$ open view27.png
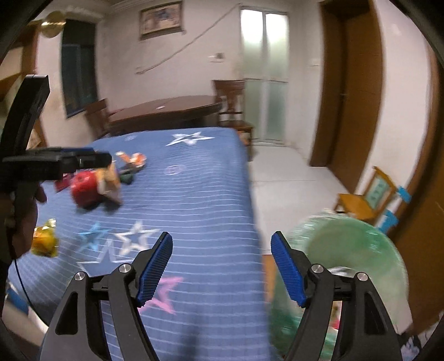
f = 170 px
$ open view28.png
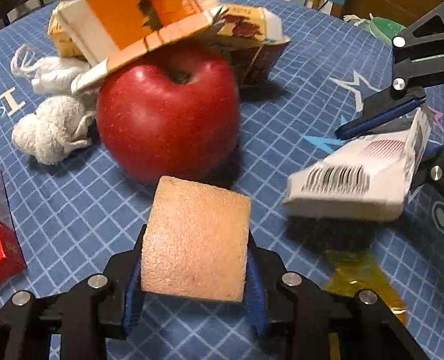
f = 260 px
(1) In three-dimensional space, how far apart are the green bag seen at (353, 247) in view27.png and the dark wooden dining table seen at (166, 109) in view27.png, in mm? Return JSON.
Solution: {"result_mm": 1288}
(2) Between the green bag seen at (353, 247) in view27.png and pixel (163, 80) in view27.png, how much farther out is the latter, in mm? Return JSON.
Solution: {"result_mm": 1625}
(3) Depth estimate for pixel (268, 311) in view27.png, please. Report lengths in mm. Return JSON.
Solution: {"result_mm": 149}
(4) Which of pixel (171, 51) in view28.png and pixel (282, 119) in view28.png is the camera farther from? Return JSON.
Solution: {"result": "pixel (282, 119) in view28.png"}
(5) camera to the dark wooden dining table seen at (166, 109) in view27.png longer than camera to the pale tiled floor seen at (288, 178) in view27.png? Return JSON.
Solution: {"result": false}
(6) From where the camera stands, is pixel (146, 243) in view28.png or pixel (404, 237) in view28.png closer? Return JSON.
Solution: {"result": "pixel (146, 243) in view28.png"}
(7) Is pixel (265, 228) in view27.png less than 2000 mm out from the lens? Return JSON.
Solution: {"result": true}
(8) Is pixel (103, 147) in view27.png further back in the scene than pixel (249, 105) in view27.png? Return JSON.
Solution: {"result": false}
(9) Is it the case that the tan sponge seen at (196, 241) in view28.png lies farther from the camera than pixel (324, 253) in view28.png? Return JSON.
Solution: {"result": false}
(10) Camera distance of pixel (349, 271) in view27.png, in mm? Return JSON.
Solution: {"result_mm": 252}
